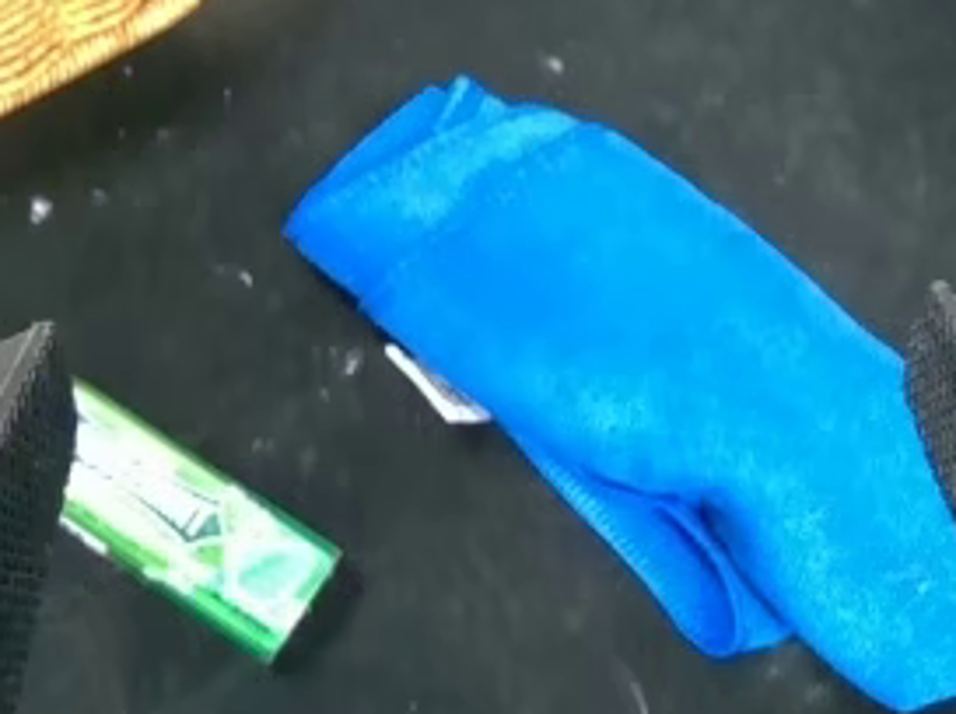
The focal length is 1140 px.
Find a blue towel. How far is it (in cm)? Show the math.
Position in the image: (674, 369)
Endpoints: (577, 511), (807, 280)
Size in the image = √((807 - 577)² + (511 - 280)²) = 326 px
True size ≈ 8.1 cm
Distance from the camera = focal length · true size / size in the image = 1140 · 8.1 / 326 = 28.3 cm
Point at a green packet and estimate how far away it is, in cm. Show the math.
Position in the image: (159, 512)
Endpoints: (140, 576), (209, 471)
Size in the image = √((209 - 140)² + (576 - 471)²) = 126 px
True size ≈ 2.8 cm
Distance from the camera = focal length · true size / size in the image = 1140 · 2.8 / 126 = 25.3 cm
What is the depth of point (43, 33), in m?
0.294
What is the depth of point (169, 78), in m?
0.321
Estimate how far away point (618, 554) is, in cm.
29.6
